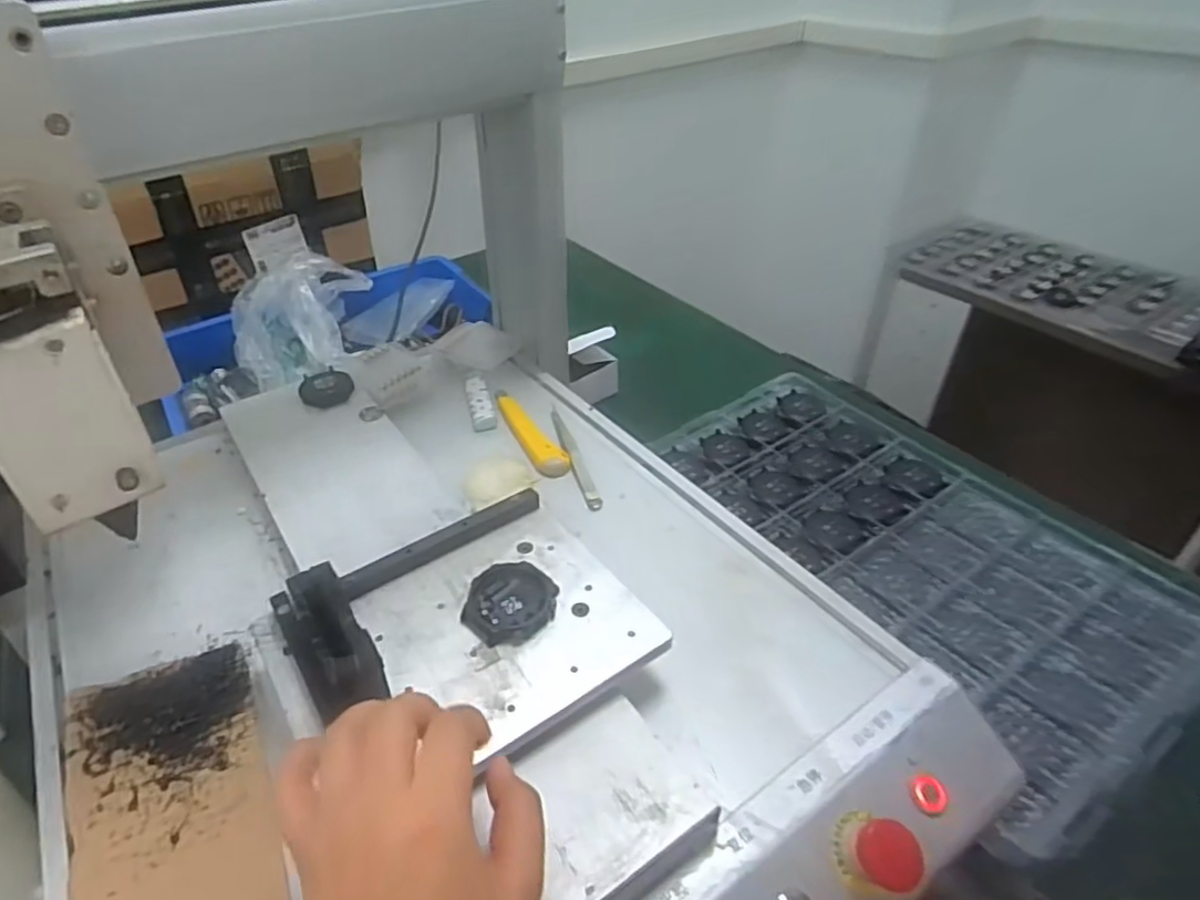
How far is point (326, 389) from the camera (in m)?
0.642
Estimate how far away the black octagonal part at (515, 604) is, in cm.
41.8
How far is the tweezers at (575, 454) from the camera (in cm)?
58.9
